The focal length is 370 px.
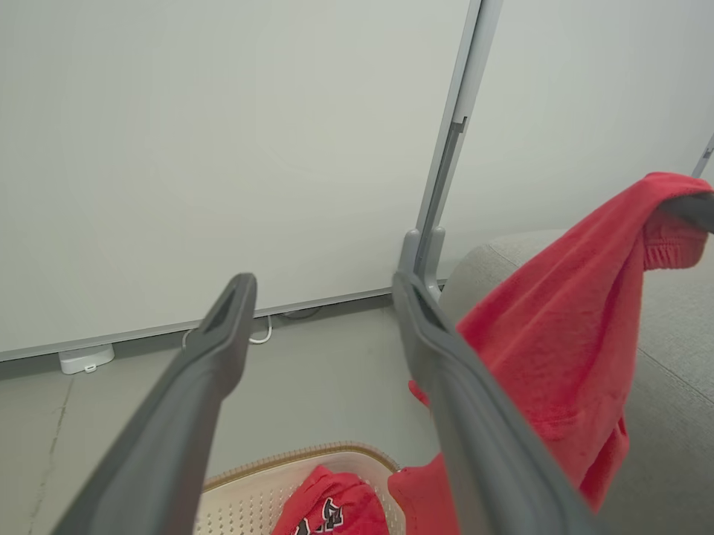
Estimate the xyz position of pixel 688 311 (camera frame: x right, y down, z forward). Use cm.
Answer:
(40.3, 5.4, 45.0)

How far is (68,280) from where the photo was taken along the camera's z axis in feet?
1.887

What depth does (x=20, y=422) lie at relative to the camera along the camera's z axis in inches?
21.90

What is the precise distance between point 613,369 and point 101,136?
63.9 cm

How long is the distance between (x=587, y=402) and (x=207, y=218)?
610mm

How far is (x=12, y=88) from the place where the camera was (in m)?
0.423

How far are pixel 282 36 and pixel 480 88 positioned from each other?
1.414 feet

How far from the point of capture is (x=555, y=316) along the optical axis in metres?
0.193

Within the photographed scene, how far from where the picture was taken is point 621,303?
0.582 ft

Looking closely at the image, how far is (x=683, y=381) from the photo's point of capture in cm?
37.9

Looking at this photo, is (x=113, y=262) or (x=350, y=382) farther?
(x=350, y=382)

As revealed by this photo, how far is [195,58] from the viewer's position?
0.504 metres

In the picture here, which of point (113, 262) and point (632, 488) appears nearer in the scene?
point (632, 488)

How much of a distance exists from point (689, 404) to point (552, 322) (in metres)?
0.308

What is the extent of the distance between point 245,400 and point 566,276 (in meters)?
0.626

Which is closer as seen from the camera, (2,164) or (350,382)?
(2,164)

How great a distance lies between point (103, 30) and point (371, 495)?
2.276 feet

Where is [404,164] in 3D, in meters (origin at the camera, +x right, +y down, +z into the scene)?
(0.100, -0.220, 0.771)

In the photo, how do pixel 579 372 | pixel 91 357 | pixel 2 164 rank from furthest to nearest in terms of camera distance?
pixel 91 357
pixel 2 164
pixel 579 372

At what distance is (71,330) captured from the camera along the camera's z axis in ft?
2.032

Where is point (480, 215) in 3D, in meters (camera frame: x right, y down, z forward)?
(0.322, -0.136, 0.959)

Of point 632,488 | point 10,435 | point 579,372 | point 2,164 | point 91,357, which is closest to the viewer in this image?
point 579,372

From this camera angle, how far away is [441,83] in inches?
28.08
